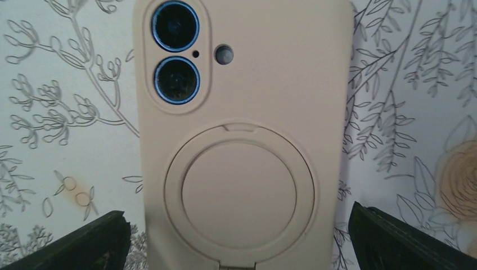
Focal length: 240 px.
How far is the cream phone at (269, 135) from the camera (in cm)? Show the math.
Physical size ≈ 7.8 cm
Opposite edges: (140, 135), (341, 135)
Size in the image = 341 − 140 = 201 px
Depth = focal length × physical size / size in the image = 240 × 7.8 / 201 = 9.3 cm
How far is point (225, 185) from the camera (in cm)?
9.5
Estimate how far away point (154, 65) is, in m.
0.09
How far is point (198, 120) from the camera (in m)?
0.09
